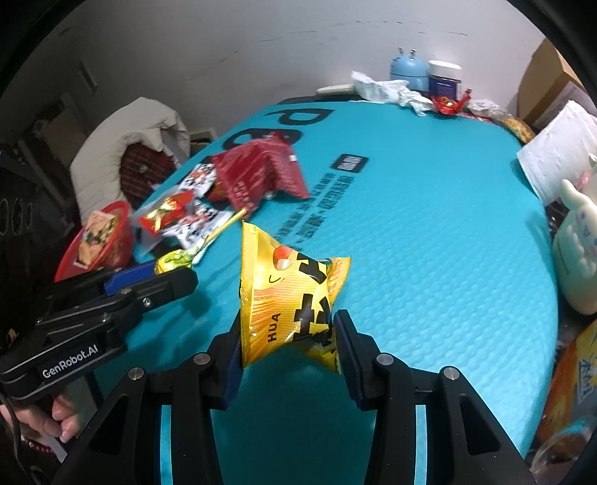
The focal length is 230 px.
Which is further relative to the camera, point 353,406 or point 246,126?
point 246,126

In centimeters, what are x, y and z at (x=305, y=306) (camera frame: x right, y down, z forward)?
(0.5, 2.2, 9.9)

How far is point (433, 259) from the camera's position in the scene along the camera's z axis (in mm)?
157

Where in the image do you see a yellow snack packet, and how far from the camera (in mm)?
[287,291], 101 mm

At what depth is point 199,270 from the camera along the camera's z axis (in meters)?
0.22

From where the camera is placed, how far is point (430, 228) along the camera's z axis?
0.17 meters

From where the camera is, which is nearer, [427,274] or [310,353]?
[310,353]

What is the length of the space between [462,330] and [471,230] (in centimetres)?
9.2

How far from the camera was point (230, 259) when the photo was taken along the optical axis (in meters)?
0.21

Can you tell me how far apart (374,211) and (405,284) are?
0.08 metres

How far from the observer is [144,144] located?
65.6cm

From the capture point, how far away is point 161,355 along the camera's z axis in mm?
169

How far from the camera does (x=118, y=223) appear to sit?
24.4 cm

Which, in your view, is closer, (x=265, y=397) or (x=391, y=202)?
(x=265, y=397)

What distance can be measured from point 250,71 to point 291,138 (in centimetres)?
44.2

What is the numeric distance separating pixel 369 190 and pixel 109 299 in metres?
0.23

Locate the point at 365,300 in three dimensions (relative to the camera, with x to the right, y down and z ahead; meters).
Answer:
(0.051, 0.032, 0.156)

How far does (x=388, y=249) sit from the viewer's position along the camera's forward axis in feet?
0.57
